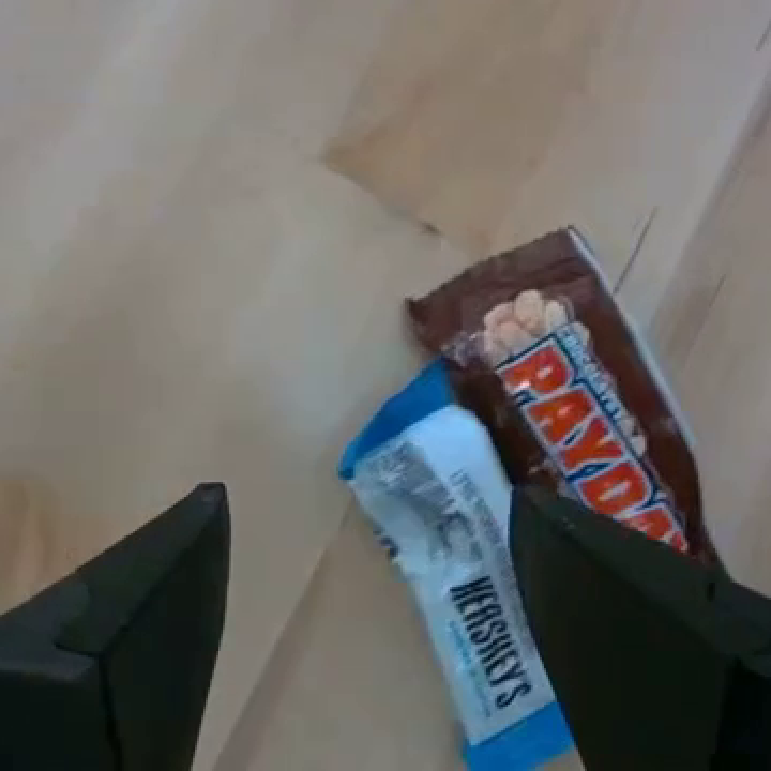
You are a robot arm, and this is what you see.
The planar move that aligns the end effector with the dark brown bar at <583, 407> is 45 mm to the right and 4 mm up.
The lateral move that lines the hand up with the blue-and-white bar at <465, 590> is 21 mm to the right.
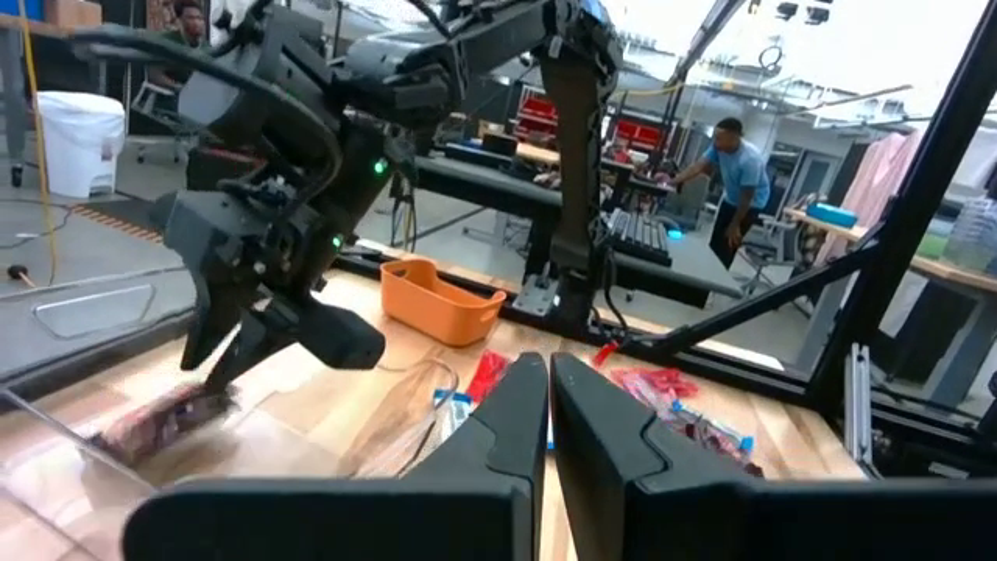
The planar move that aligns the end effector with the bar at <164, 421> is 242 mm to the left and 148 mm down.
